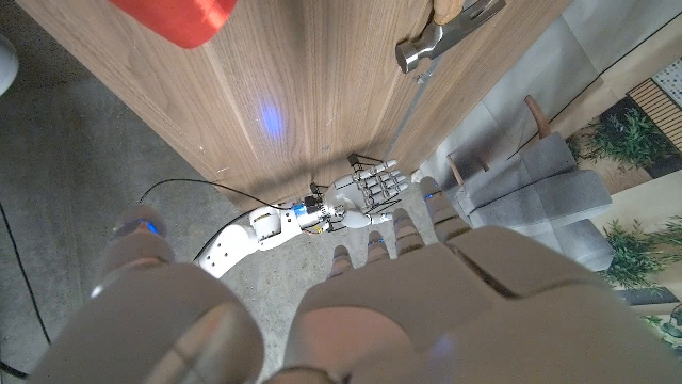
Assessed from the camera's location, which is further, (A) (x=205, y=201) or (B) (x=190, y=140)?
(A) (x=205, y=201)

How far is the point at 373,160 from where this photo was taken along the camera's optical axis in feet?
2.422

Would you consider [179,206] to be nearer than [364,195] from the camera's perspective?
No

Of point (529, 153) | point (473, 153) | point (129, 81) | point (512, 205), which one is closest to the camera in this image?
point (129, 81)

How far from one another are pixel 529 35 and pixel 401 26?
0.341m

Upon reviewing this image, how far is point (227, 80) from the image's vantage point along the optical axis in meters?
0.287

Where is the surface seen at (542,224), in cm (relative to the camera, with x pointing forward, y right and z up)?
(59.4, 51.3, -5.6)

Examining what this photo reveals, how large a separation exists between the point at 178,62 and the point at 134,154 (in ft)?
3.485

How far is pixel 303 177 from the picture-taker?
0.646 m

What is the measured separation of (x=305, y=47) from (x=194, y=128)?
18.5cm

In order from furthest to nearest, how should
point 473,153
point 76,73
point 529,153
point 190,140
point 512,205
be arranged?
1. point 76,73
2. point 473,153
3. point 512,205
4. point 529,153
5. point 190,140

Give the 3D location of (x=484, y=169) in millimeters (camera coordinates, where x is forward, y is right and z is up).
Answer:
(758, 467, 91)

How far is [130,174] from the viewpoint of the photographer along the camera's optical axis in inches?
39.43

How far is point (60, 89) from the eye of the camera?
1.058 m

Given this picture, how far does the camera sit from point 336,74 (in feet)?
1.147

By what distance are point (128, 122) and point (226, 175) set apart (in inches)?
37.96

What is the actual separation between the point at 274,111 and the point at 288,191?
349 millimetres

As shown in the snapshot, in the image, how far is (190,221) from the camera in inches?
39.80

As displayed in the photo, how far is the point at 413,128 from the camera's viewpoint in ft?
2.125

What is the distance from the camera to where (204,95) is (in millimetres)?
292

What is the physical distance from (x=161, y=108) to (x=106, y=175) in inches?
40.16

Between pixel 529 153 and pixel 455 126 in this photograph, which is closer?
pixel 529 153

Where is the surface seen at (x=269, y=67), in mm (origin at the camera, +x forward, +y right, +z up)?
(294, -86, 151)
